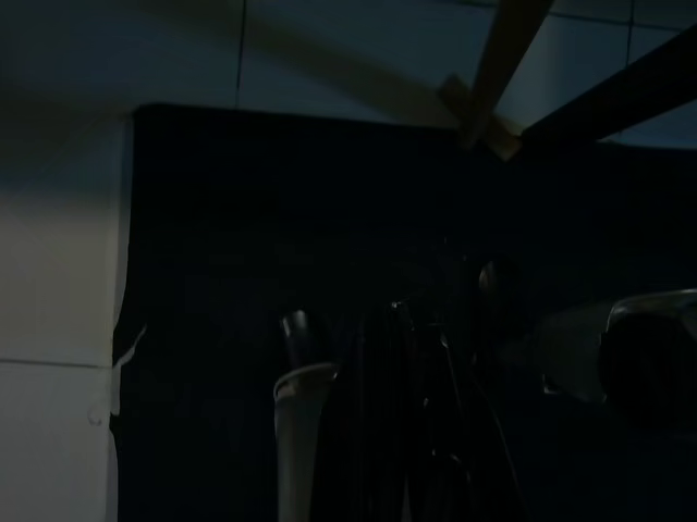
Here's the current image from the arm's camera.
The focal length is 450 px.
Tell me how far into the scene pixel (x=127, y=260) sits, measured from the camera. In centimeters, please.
about 61.4 cm
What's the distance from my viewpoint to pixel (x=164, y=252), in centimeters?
about 61.5 cm
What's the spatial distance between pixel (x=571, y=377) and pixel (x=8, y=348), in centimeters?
about 69.9 cm
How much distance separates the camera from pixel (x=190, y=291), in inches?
about 24.3 in
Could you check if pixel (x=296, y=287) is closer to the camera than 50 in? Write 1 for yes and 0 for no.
1
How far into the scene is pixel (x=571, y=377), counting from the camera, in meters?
about 0.411 m
